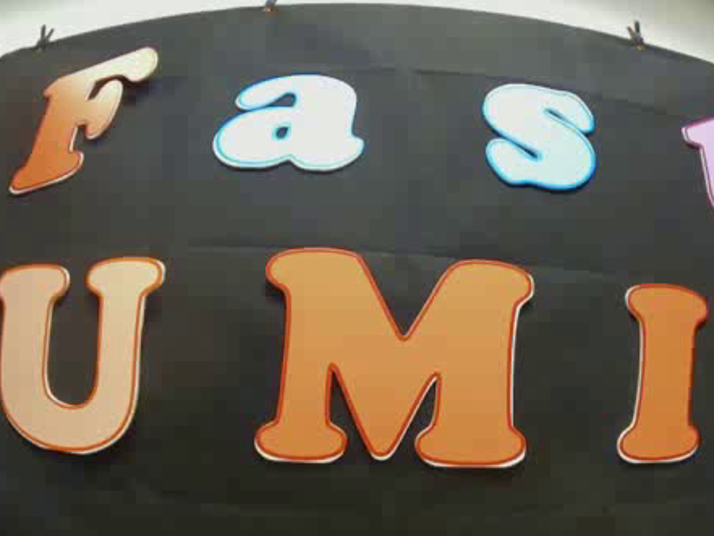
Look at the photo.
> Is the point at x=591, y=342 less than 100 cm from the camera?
yes
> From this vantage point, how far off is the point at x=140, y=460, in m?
0.544
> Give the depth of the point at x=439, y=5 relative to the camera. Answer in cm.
76.1
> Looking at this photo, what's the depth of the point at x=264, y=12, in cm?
74.7
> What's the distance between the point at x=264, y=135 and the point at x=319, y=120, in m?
0.074
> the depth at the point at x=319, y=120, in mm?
668
